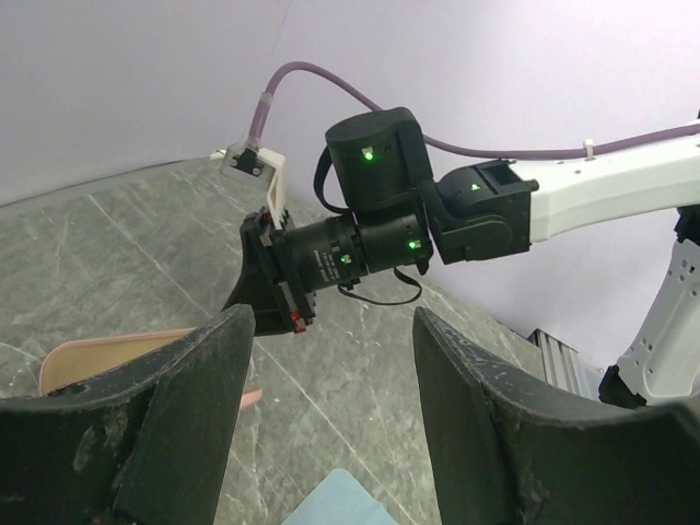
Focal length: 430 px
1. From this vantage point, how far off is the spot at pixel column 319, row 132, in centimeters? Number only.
82.5
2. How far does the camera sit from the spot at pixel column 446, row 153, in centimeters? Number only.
76.3
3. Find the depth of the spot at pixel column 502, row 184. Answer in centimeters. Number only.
33.0
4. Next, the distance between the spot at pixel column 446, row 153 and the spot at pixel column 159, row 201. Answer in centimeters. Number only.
48.4
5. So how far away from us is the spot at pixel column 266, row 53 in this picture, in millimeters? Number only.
782
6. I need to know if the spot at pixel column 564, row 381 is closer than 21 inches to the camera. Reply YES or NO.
NO.
